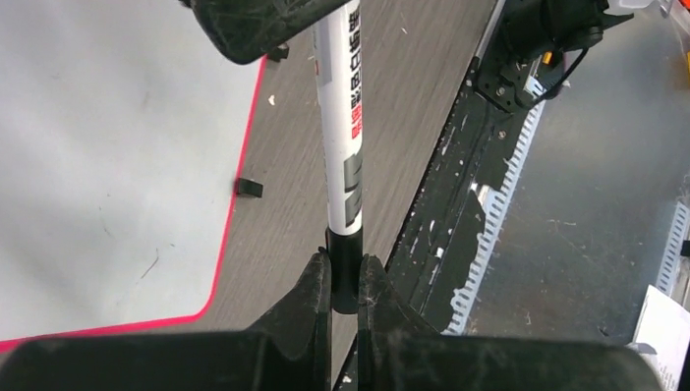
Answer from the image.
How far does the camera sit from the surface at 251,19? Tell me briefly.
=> The camera is 2.7 inches from the surface at 251,19.
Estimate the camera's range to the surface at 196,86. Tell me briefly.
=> Its depth is about 12.6 inches.
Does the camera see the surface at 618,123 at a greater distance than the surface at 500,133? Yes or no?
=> yes
